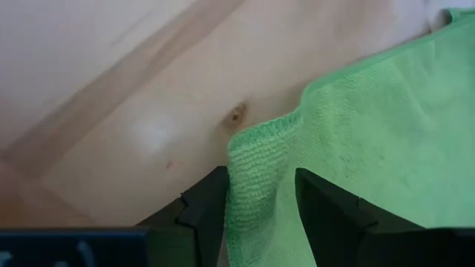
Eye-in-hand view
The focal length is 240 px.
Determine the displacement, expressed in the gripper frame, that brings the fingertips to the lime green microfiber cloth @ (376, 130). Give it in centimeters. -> Right 7.7 centimeters, up 0.7 centimeters and forward 4.7 centimeters.
